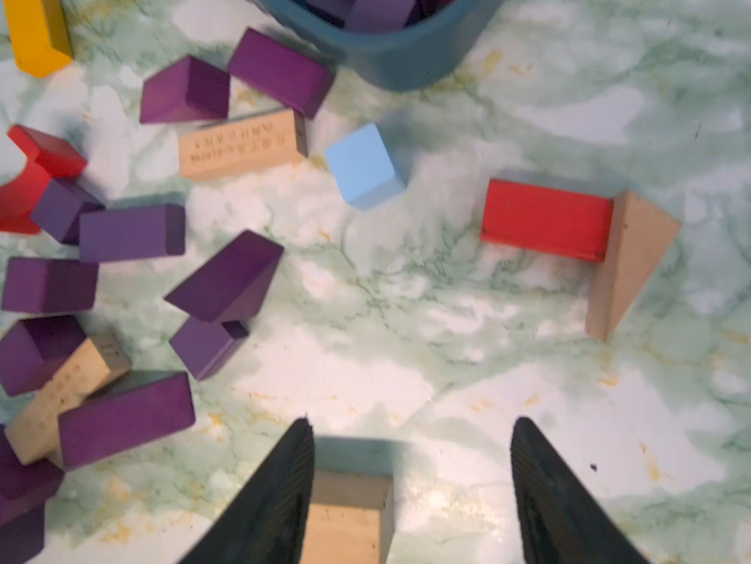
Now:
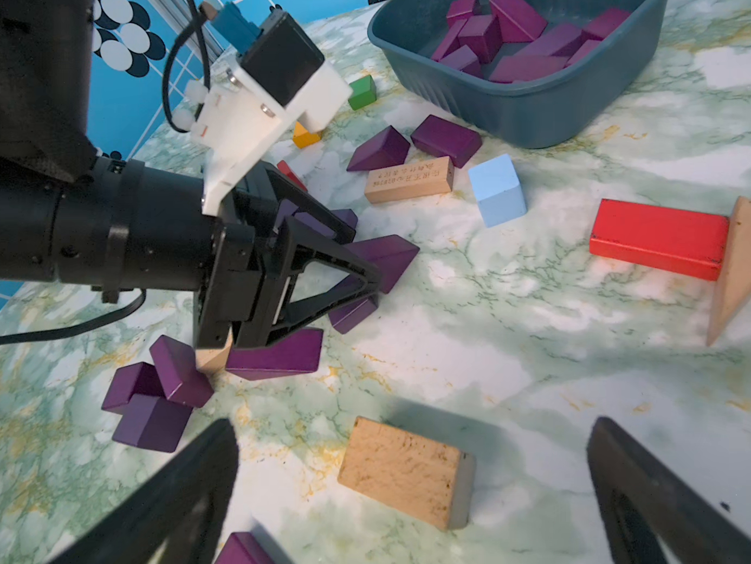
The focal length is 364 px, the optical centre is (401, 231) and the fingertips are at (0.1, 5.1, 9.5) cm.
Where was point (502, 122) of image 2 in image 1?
[359, 65]
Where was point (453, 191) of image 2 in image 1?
[310, 158]
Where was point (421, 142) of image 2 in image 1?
[245, 78]
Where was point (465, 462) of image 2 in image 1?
[385, 503]
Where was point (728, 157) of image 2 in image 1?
[612, 104]
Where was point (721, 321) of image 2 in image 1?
[611, 323]
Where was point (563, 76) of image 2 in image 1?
[434, 27]
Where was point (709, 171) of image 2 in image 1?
[594, 124]
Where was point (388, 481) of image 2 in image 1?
[313, 556]
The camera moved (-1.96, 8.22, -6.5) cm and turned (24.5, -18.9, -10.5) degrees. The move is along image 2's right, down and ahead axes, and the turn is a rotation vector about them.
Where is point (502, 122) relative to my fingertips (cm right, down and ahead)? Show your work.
In image 1: (359, 65)
Lens distortion: small
Without the rotation = (359, 65) rotated by (-24.5, 18.9, 10.5) degrees = (495, 236)
Shift in y = 236 - 122 = 114 px
Pixels from centre = 236 - 231 = 5 px
Depth = (focal length × move down - pixels from centre × move ahead) / shift = (364 × 8.22 - 5 × (-6.5)) / 114 = (2992.08 - (-32.5)) / 114 = 3024.58 / 114 = 26.5 cm
Right of the camera ≈ 7.3 cm
Down from the camera ≈ -7.4 cm
Offset = (right, down, depth) - fingertips = (7.3, -7.4, 26.5) - (0.1, 5.1, 9.5) = (7.2, -12.5, 17.0) cm
If I closed now, would that point be between the fingertips? no
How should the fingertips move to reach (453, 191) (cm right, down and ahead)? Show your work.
In image 1: (310, 158)
Lens distortion: small
Without the rotation = (310, 158) rotated by (-24.5, 18.9, 10.5) degrees = (433, 312)
Shift in y = 312 - 191 = 121 px
Pixels from centre = 312 - 231 = 81 px
Depth = (focal length × move down - pixels from centre × move ahead) / shift = (364 × 8.22 - 81 × (-6.5)) / 121 = (2992.08 - (-526.5)) / 121 = 3518.58 / 121 = 29.1 cm
Right of the camera ≈ 4.1 cm
Down from the camera ≈ -3.0 cm
Offset = (right, down, depth) - fingertips = (4.1, -3.0, 29.1) - (0.1, 5.1, 9.5) = (4.0, -8.1, 19.6) cm
If I closed now, would that point be between the fingertips? no
